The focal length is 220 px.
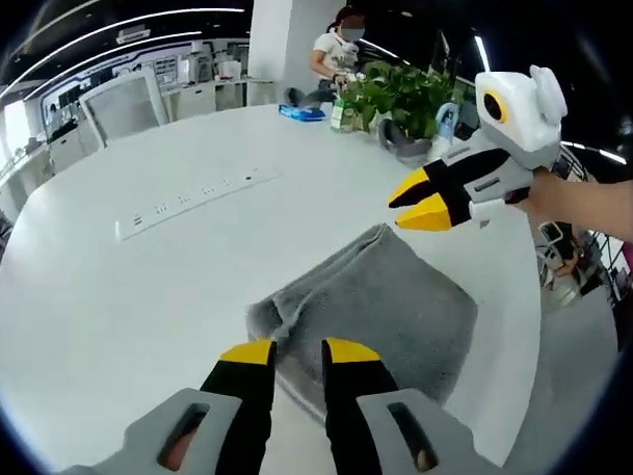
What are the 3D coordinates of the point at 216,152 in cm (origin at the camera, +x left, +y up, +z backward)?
(22.3, 19.3, -43.3)

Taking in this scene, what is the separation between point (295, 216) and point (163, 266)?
0.186m

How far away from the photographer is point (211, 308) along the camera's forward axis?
18.7 centimetres

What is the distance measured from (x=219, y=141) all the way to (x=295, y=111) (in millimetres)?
338

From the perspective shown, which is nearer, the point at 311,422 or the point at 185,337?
the point at 311,422

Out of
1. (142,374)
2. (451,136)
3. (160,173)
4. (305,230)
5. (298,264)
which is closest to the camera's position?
(142,374)

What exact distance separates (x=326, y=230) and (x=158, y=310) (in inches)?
8.90

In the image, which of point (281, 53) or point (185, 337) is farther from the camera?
point (281, 53)

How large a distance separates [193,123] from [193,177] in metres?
0.437

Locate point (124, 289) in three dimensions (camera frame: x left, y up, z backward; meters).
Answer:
(0.216, -0.058, -0.172)

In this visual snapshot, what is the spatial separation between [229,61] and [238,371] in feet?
11.386

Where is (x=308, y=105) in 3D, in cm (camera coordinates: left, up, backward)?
(2.6, 46.5, -67.6)

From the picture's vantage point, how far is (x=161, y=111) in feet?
2.097

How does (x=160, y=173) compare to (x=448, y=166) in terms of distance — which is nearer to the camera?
(x=448, y=166)

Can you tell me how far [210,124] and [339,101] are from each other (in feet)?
1.387

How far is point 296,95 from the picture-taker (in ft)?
2.315

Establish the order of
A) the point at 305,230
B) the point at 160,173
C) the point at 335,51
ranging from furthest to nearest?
the point at 335,51, the point at 160,173, the point at 305,230

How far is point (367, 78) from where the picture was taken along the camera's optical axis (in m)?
0.565

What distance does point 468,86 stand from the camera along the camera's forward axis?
4.317 metres

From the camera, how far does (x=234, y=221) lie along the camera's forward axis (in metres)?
0.278

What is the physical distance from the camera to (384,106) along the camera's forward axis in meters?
0.531

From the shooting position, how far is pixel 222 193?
32.1 cm

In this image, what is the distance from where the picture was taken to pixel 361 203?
0.354 m
